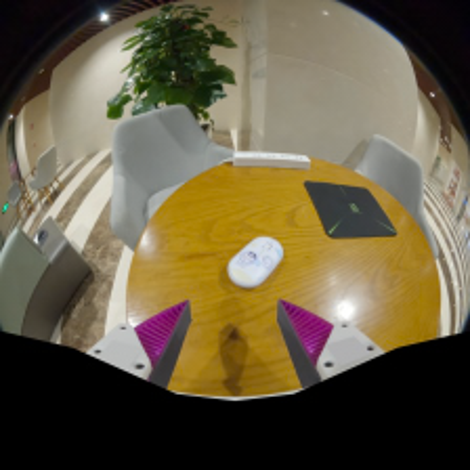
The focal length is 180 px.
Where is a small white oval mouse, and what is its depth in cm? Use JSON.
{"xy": [254, 261], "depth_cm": 27.1}
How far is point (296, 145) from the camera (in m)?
0.931
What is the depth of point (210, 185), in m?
0.446
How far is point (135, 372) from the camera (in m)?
0.055
